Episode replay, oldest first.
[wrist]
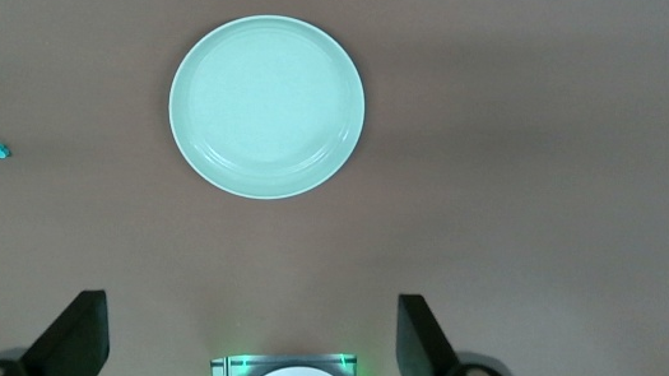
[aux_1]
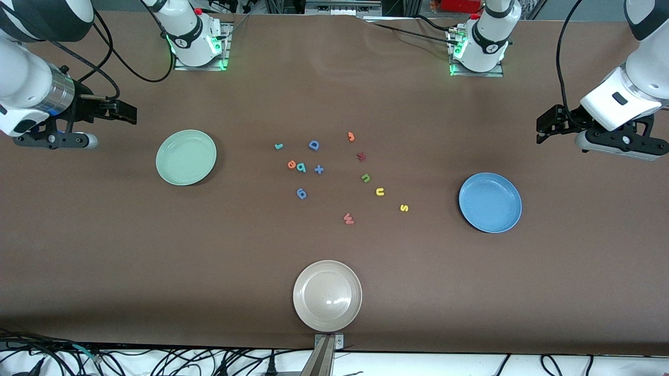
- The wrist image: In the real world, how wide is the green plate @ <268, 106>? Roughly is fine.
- 8 in or so.
